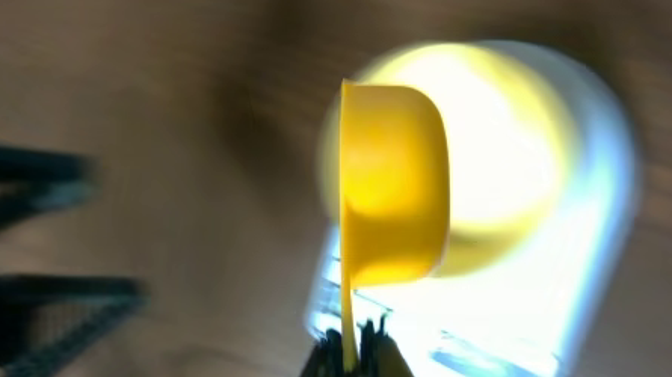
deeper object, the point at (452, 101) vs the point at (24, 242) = the point at (24, 242)
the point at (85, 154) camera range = 472 millimeters
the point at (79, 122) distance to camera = 480 millimeters
